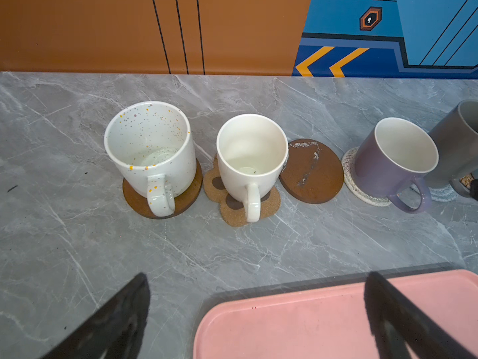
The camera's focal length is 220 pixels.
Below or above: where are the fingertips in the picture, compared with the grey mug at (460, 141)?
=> below
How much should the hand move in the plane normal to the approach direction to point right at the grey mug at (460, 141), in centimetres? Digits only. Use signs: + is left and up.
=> (-28.1, -3.1)
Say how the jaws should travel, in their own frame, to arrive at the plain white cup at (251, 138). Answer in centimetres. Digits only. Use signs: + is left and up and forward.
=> (0.5, -2.5, 21.7)
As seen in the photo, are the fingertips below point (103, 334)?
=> no
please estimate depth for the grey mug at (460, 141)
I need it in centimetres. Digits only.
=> 30.7
